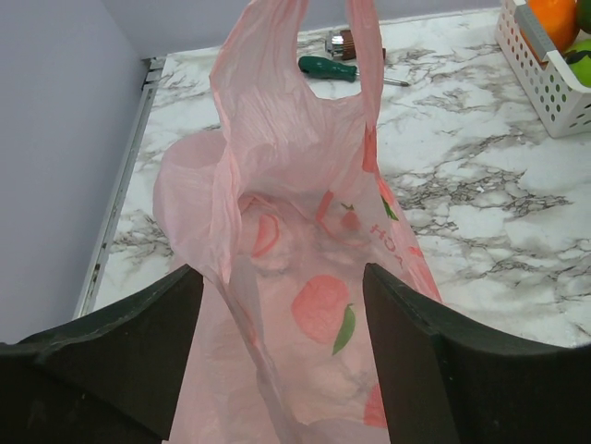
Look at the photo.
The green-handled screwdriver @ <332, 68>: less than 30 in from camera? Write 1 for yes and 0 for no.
1
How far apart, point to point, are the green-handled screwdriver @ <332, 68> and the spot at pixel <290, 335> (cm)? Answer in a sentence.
The actual distance between the green-handled screwdriver @ <332, 68> and the spot at pixel <290, 335> is close to 36.9 cm.
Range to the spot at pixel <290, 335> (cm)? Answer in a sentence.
The camera sees the spot at pixel <290, 335> at a depth of 38.0 cm.
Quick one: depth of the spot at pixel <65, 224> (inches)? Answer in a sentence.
From the lens, the spot at pixel <65, 224> is about 18.7 in away.
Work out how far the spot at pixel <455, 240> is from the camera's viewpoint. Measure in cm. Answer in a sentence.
From the lens, the spot at pixel <455, 240> is about 39.2 cm away.
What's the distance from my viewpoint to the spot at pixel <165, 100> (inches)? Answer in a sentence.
The spot at pixel <165, 100> appears at a camera distance of 22.7 in.
